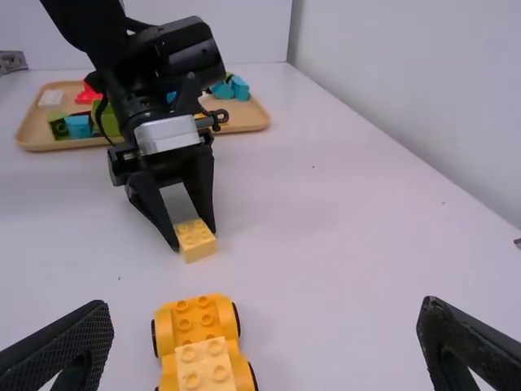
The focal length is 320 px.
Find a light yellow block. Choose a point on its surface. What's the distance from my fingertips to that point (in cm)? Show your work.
Where the fingertips would meet: pixel (263, 316), depth: about 9.5 cm
Light yellow block: pixel (203, 362), depth: about 19.2 cm
Ahead = object depth - fingertip depth = 19.2 - 9.5 = 9.7 cm
Right of the fingertips: about -3.5 cm
Down from the fingertips: about 6.3 cm
Total distance = sqrt(ahead^2 + right^2 + down^2) = sqrt(9.7^2 + (-3.5)^2 + 6.3^2) = 12.1 cm
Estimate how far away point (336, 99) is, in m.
0.683
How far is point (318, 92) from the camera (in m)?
0.713
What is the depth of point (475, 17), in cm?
41.5
